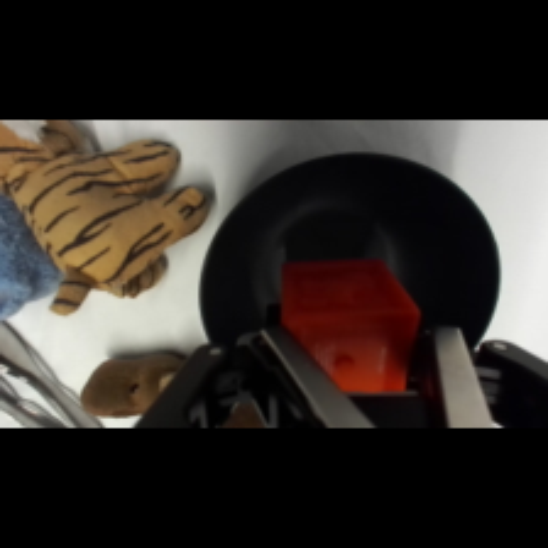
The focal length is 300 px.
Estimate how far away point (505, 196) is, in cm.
20.6
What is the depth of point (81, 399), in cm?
21.5
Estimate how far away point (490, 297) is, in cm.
17.5
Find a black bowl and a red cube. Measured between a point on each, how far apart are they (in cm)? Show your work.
Black bowl: at (439, 243), depth ≈ 19.0 cm
Red cube: at (355, 321), depth ≈ 11.3 cm
Gap across the image ≈ 8.4 cm
Depth gap = 19.0 - 11.3 = 7.7 cm
Total distance = sqrt(gap across the image^2 + depth gap^2) = sqrt(8.4^2 + 7.7^2) = 11.4 cm
